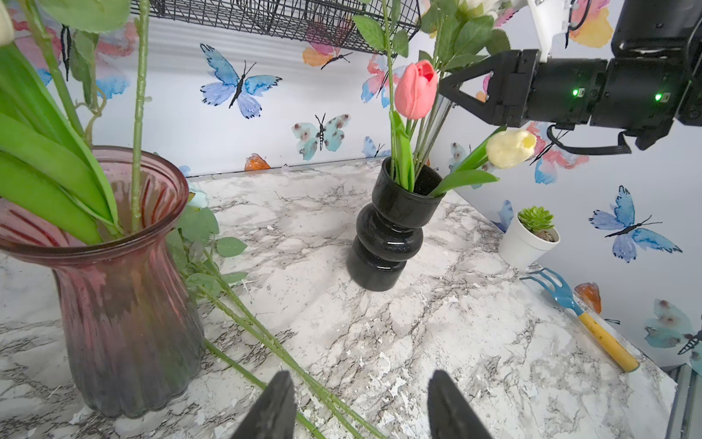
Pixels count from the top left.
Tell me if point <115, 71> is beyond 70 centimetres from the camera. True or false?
false

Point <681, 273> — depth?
53 centimetres

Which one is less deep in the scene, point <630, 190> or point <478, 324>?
point <478, 324>

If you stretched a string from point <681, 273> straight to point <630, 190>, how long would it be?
16 centimetres

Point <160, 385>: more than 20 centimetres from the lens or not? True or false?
true

